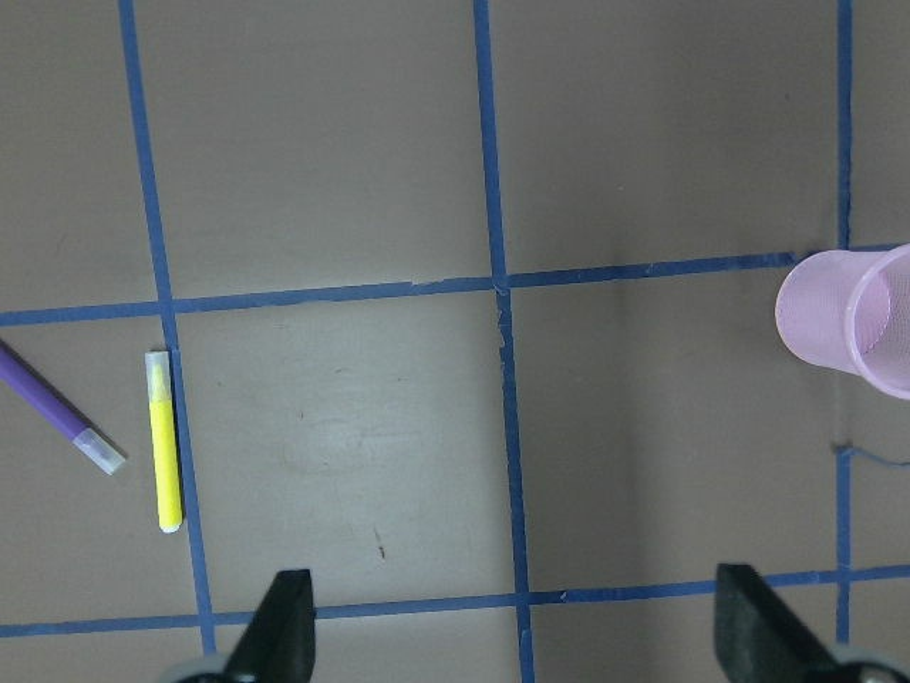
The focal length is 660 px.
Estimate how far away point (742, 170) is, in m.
0.457
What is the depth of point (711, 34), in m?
0.446
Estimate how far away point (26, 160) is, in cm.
46.1
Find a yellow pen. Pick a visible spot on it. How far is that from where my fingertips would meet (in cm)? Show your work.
Where the fingertips would meet: at (509, 580), depth ≈ 16.0 cm
Yellow pen: at (164, 443), depth ≈ 47.5 cm
Ahead = object depth - fingertip depth = 47.5 - 16.0 = 31.5 cm
Right of the fingertips ≈ -22.5 cm
Down from the fingertips ≈ 1.4 cm
Straight-line distance = √(ahead² + right² + down²) = √(31.5² + (-22.5)² + 1.4²) = 38.7 cm
